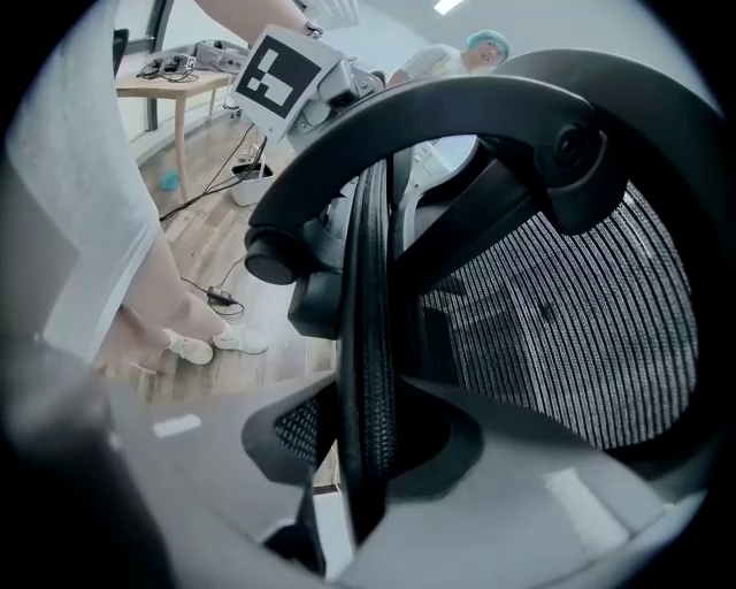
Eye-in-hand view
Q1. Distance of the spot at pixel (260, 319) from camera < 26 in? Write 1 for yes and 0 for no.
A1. 0

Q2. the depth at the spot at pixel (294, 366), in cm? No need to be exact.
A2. 89 cm

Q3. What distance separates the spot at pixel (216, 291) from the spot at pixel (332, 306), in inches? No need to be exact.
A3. 40 in

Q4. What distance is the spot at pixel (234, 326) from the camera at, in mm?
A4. 712 mm

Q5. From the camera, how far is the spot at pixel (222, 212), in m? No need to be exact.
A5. 0.95 m

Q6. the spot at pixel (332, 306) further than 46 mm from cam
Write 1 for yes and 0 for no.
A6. 1

